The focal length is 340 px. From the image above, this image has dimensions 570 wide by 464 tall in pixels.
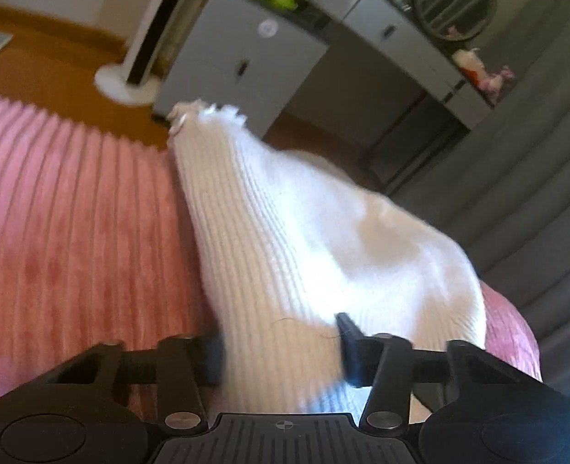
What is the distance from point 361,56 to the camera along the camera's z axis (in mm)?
1371

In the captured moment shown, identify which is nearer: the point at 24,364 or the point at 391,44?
the point at 24,364

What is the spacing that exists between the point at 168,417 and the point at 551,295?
1248mm

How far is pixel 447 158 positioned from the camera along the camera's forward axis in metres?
1.375

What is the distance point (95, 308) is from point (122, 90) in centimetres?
117.2

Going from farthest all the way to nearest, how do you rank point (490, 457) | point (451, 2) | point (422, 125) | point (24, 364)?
point (422, 125)
point (451, 2)
point (24, 364)
point (490, 457)

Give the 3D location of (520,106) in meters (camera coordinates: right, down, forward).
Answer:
(0.969, -0.524, 1.086)

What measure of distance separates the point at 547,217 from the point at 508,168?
0.267 meters

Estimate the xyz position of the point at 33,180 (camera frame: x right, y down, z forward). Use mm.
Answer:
(-141, -30, 151)

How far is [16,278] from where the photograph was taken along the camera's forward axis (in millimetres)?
115

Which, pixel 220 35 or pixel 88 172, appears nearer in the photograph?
pixel 88 172

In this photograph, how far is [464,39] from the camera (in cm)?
125.7

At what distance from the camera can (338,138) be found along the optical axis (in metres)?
1.719

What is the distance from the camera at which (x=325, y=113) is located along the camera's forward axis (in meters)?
1.593

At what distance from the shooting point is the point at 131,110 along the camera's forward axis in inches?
40.67

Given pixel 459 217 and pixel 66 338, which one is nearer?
pixel 66 338

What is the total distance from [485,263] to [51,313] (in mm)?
1349

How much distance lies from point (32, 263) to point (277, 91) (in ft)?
3.456

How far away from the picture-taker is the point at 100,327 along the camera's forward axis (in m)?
0.127

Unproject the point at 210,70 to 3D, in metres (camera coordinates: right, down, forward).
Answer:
(-0.232, -0.504, 0.961)

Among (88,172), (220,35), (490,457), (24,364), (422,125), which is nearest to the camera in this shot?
(490,457)

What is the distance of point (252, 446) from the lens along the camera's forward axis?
0.054 meters

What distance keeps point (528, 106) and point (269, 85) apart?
3.415ft
